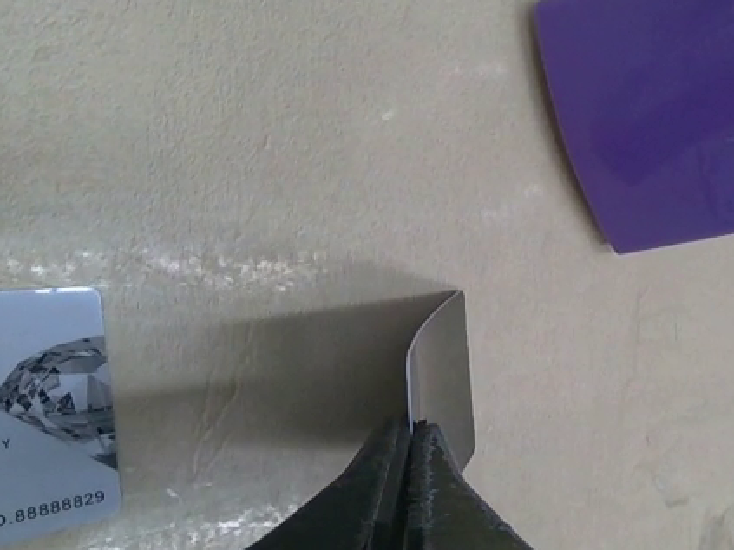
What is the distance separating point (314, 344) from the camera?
18.6 cm

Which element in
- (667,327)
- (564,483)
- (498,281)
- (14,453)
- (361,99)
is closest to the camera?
(14,453)

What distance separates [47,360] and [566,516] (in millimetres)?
183

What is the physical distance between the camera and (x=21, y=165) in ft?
0.494

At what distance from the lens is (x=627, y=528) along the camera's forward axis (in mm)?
262

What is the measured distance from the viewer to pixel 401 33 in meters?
0.197

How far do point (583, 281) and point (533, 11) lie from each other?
9.4 centimetres

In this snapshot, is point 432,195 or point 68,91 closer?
point 68,91

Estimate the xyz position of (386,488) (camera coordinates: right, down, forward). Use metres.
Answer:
(0.003, 0.032, 0.100)

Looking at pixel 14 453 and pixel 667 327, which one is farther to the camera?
pixel 667 327

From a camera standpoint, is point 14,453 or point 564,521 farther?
point 564,521

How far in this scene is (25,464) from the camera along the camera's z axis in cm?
15.1

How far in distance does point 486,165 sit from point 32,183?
0.126m

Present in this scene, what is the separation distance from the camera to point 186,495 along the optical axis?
6.67 inches

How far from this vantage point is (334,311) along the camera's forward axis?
0.189 meters

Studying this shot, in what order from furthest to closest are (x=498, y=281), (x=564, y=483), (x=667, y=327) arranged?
(x=667, y=327), (x=564, y=483), (x=498, y=281)

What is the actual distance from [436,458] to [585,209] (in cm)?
15.5

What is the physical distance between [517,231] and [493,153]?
1.06 inches

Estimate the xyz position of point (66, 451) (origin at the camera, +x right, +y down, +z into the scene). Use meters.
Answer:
(-0.066, 0.039, 0.155)

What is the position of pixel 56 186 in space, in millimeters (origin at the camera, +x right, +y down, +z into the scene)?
(-66, -19, 154)

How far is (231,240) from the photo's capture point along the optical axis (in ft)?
0.570

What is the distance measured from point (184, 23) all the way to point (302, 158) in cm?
4.1

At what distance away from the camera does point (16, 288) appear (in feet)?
0.493
